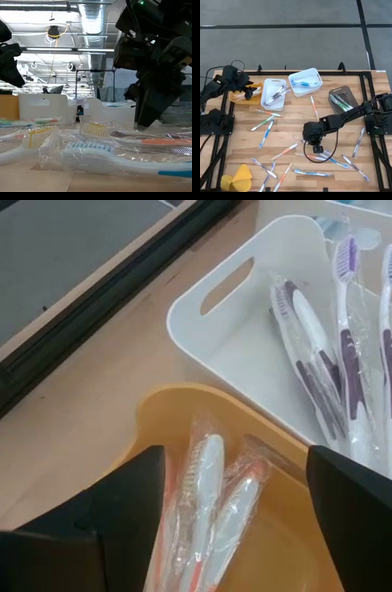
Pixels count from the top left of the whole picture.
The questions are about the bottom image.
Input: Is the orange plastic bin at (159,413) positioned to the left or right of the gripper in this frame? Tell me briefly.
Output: That's left.
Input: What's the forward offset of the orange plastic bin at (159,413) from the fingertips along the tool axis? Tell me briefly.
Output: 0.066 metres along the approach axis.
